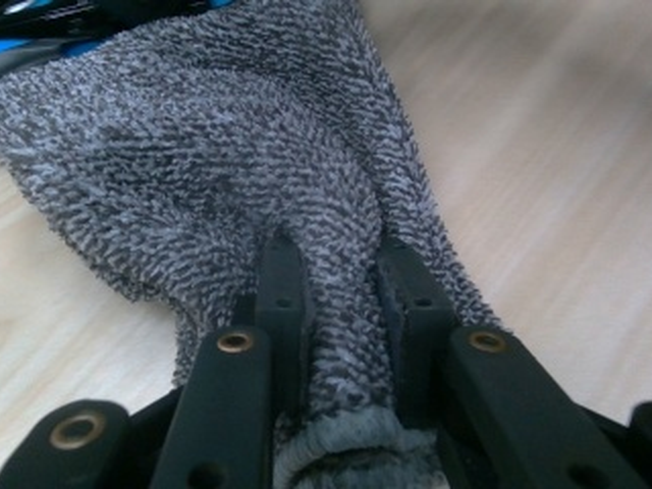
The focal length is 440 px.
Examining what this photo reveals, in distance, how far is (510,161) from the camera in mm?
148

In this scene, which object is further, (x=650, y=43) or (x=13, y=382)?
(x=650, y=43)

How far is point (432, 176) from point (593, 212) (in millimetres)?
50

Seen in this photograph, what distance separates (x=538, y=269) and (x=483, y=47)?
0.285ft

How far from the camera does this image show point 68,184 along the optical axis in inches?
3.34

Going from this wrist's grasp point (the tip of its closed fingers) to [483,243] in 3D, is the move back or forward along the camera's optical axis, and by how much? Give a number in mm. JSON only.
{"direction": "forward", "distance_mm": 23}

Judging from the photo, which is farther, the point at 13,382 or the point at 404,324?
the point at 13,382

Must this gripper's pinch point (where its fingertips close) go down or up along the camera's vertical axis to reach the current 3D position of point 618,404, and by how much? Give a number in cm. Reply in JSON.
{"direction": "down", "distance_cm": 3.4}

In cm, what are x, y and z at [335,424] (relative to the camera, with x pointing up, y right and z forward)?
(-3.1, 0.1, 7.7)

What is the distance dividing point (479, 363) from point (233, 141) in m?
0.066

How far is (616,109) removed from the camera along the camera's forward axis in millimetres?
159

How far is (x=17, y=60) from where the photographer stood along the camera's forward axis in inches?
4.76

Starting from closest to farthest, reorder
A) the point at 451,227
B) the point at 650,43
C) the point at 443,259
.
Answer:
the point at 443,259 < the point at 451,227 < the point at 650,43

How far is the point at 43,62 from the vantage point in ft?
0.406

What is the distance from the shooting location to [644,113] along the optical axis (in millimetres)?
159

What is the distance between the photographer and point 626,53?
17.0 cm

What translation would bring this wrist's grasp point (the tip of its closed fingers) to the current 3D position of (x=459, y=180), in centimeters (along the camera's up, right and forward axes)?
(2.8, 4.2, 3.1)

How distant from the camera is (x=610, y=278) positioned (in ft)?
0.442

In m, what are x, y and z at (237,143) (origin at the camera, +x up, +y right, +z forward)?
(0.022, -0.020, 0.096)

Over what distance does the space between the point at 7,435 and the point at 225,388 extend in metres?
0.088

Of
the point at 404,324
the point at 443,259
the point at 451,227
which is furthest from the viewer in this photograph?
the point at 451,227

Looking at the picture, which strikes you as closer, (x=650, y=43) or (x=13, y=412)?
(x=13, y=412)

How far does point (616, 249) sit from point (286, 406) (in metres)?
0.114

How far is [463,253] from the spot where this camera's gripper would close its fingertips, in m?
0.045

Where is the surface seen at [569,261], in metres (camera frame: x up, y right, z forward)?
(-0.005, 0.072, 0.136)

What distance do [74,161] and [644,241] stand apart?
0.157 metres

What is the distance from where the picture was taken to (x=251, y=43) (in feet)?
0.376
